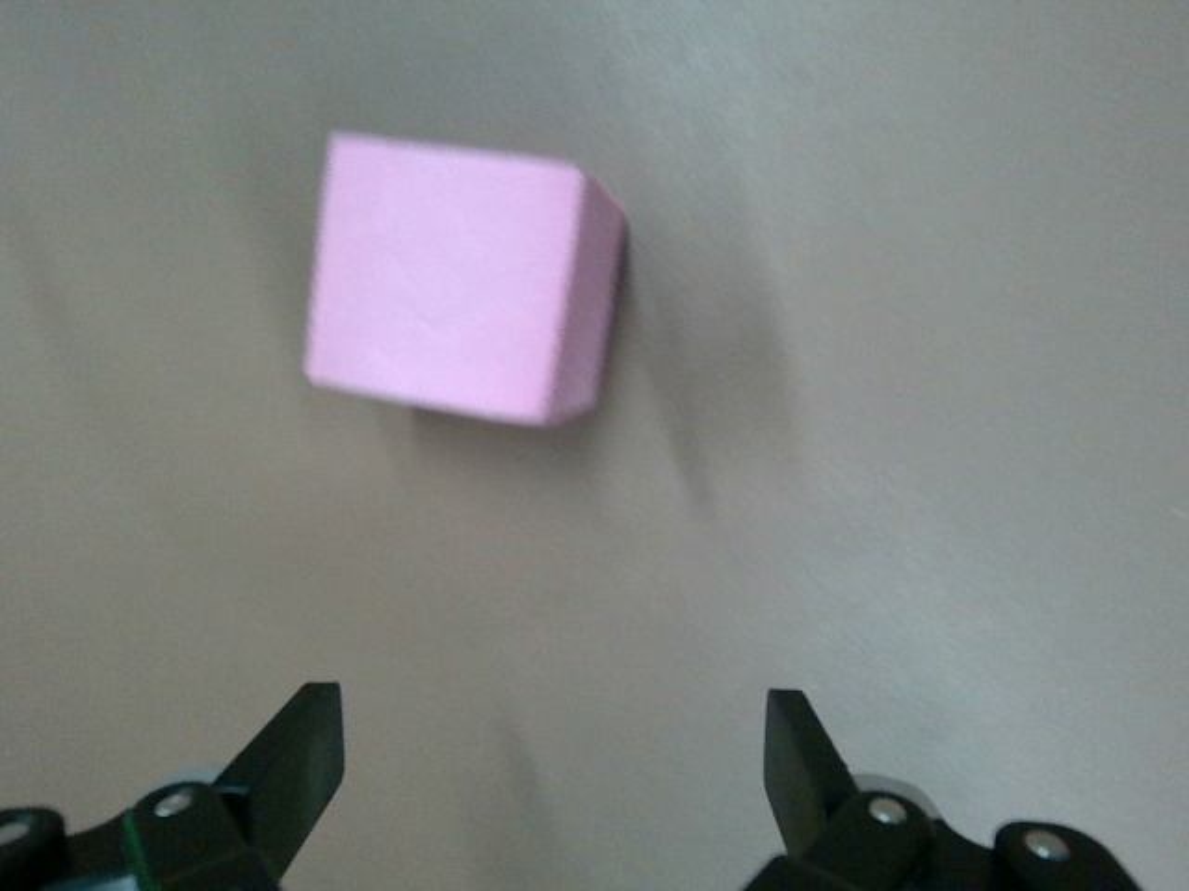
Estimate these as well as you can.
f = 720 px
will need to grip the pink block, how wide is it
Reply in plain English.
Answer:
It measures about 85 mm.
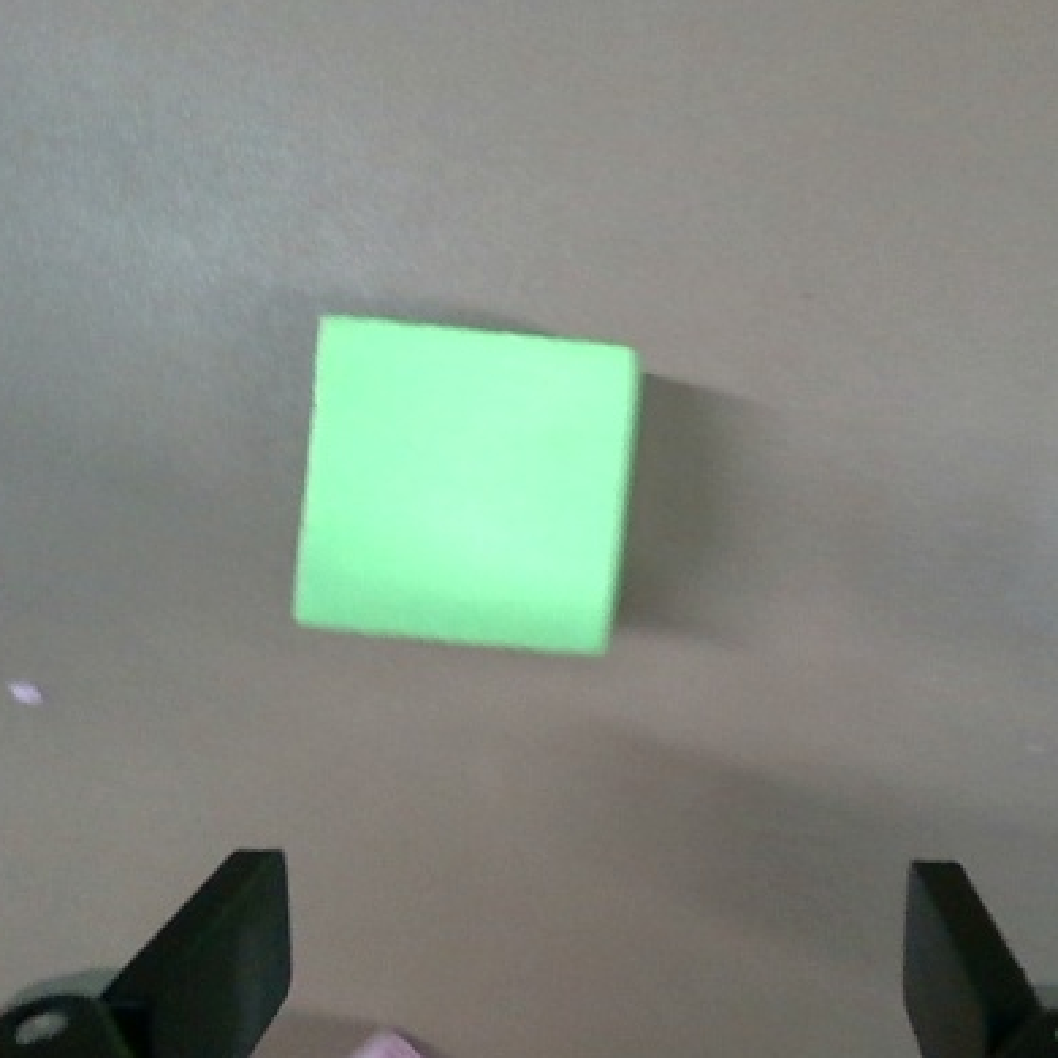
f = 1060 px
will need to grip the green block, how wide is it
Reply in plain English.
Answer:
It measures about 61 mm.
